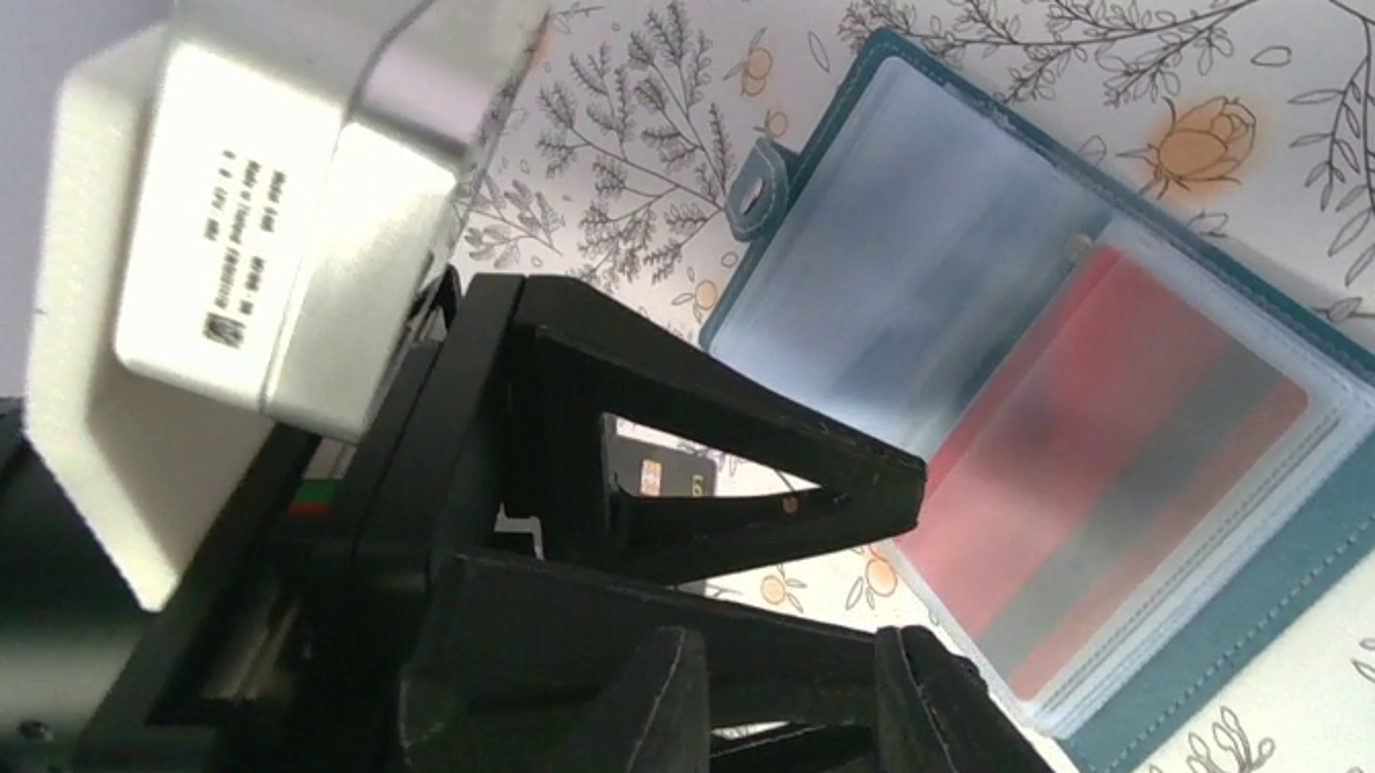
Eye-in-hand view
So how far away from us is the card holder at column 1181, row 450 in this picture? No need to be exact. That's 17 cm.
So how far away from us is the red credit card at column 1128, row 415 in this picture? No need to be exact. That's 18 cm.
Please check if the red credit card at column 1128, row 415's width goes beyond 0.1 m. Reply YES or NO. NO.
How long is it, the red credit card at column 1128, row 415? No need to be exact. I make the red credit card at column 1128, row 415 about 8 cm.
